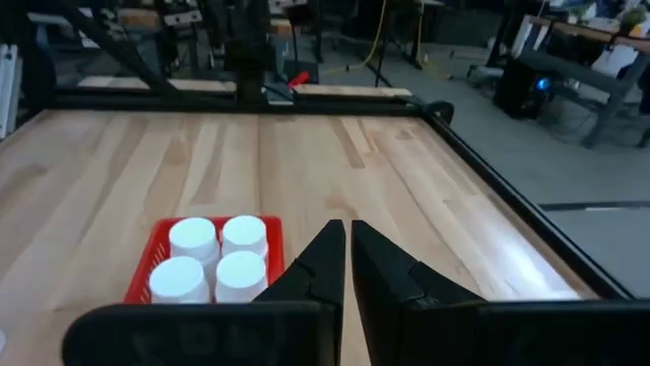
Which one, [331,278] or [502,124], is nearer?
[331,278]

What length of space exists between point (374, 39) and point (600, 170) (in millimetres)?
3365

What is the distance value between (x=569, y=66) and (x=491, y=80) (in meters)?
1.095

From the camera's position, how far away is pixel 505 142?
273.7 centimetres

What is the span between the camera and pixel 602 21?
2786 millimetres

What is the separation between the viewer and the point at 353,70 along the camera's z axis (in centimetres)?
402.7

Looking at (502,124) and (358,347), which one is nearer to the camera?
(358,347)

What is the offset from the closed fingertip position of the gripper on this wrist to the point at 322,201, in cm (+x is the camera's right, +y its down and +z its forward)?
(-1.1, 1.0, 33.2)

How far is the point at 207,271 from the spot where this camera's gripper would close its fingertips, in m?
0.203

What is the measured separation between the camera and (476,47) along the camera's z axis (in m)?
5.183

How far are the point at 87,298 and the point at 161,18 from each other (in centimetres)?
31.2

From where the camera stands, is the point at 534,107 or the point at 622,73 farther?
the point at 534,107

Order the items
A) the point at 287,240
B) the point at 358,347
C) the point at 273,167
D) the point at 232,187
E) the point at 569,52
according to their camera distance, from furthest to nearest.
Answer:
the point at 569,52 → the point at 273,167 → the point at 232,187 → the point at 287,240 → the point at 358,347

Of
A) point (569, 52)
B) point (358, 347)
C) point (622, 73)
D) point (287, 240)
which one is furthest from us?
point (569, 52)

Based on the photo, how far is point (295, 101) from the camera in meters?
0.681

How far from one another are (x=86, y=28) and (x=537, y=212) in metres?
0.736

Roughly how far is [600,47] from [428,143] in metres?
3.313

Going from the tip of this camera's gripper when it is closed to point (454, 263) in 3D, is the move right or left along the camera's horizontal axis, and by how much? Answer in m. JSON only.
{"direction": "right", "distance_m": 0.137}

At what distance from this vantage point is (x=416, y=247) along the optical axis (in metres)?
0.385

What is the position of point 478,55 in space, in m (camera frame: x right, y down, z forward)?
(2.419, -1.932, 5.103)

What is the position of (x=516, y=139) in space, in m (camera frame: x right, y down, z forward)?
(1.658, -0.344, 2.817)

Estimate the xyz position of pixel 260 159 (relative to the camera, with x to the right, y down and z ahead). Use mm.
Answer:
(-97, -32, 515)

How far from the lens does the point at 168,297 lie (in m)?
0.220

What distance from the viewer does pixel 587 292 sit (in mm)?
352

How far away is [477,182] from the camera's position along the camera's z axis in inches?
20.46

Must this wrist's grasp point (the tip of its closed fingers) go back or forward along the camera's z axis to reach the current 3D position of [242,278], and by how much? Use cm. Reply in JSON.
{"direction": "forward", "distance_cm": 12.8}

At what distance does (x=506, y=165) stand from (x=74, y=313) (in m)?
2.652
